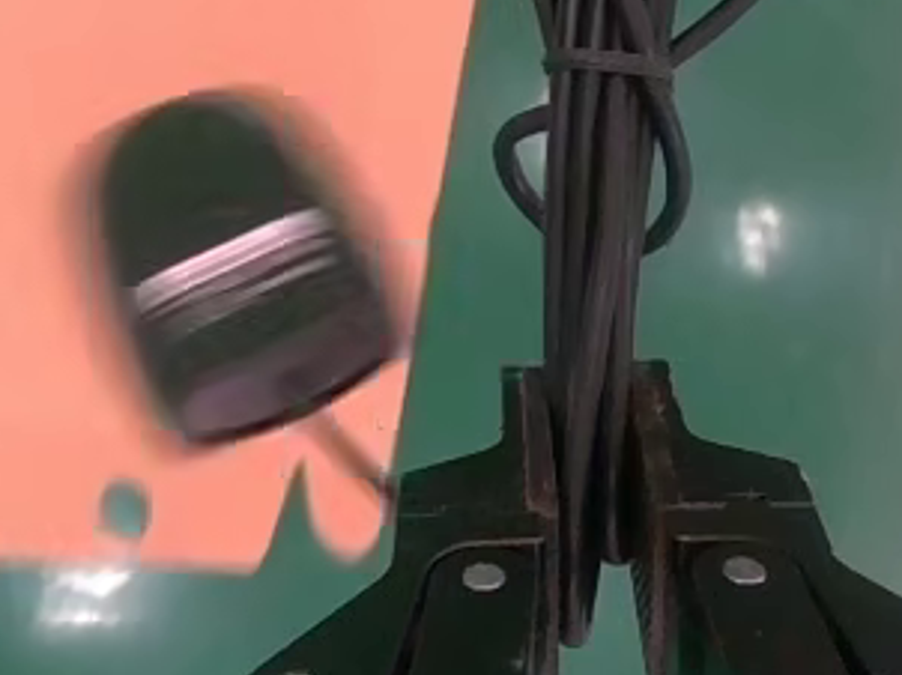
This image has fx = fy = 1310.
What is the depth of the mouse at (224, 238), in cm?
53.0
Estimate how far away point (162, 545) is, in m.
0.502
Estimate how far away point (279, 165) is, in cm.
52.4
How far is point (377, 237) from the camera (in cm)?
57.3
